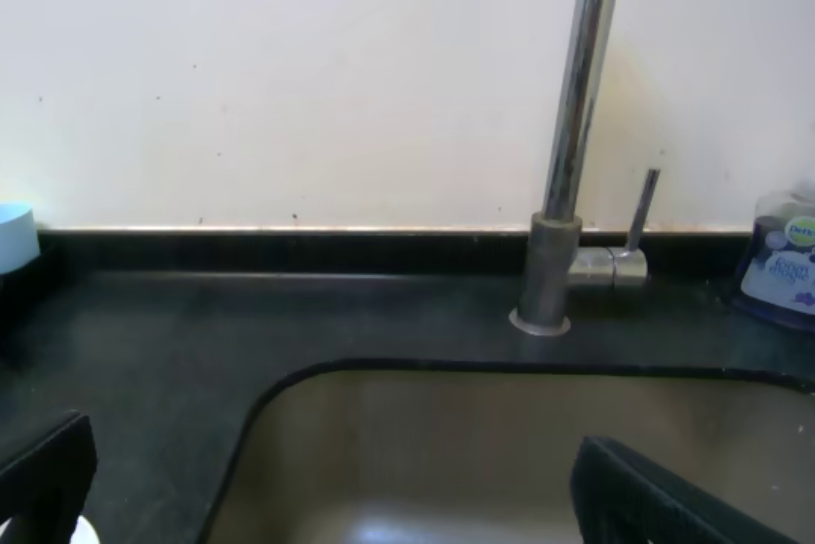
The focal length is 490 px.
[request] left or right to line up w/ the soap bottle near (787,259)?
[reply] It's right for the soap bottle near (787,259).
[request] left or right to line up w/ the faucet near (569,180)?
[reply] It's right for the faucet near (569,180).
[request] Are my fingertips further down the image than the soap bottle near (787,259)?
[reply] Yes.
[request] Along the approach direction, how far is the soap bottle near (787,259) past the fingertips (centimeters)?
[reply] 24.6 cm.
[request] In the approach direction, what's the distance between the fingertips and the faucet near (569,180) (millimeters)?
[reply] That'd be 257 mm.
